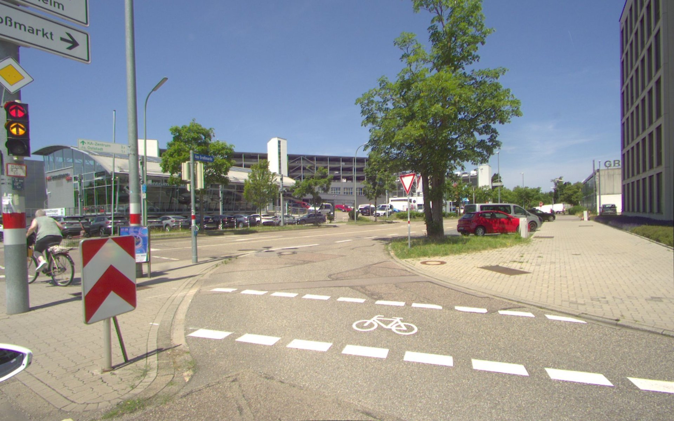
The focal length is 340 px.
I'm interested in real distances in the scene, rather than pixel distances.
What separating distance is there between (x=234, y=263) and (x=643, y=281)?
34.3 feet

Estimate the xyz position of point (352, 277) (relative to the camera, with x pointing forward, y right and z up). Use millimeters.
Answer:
(8519, 365, -1445)

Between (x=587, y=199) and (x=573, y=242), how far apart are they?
79.8m

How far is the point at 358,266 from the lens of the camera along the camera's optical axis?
10372 mm

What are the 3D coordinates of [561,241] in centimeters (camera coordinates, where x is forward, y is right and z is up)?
(1535, 998, -107)

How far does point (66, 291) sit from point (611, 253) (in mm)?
14904

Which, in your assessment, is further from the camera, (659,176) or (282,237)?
(659,176)

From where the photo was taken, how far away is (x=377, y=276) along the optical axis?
8710 mm

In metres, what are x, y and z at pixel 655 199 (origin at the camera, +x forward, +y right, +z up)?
(27.87, 25.70, 1.39)

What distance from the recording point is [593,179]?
212ft

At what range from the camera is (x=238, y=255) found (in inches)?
518

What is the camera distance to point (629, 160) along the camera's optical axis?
38.6 meters

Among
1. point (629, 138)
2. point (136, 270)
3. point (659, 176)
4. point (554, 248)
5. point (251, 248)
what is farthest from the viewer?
point (629, 138)

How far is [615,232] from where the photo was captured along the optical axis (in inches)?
759

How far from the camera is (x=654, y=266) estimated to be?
28.7ft

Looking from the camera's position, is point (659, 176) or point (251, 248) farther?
point (659, 176)

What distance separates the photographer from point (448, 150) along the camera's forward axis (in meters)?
13.4

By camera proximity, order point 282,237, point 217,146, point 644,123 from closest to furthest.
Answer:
point 282,237
point 217,146
point 644,123

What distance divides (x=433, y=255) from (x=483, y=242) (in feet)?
11.4

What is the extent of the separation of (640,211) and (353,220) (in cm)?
3119

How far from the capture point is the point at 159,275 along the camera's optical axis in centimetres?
880

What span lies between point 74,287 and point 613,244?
17512 millimetres
